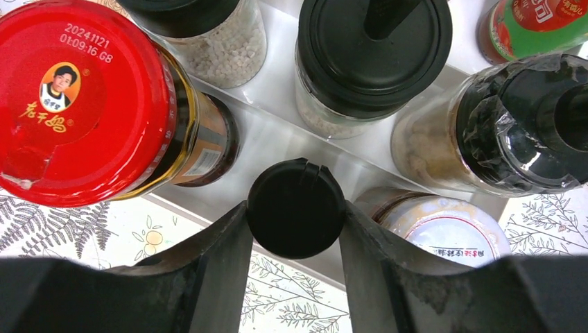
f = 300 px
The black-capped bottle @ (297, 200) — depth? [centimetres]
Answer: ~12.1 centimetres
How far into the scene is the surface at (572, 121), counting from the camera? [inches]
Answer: ~4.1 inches
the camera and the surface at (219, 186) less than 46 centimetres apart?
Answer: yes
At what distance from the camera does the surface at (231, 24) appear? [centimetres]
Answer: ~14.8 centimetres
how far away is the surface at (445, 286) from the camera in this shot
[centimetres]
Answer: ~4.3 centimetres
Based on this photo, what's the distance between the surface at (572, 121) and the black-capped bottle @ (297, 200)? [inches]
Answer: ~4.0 inches
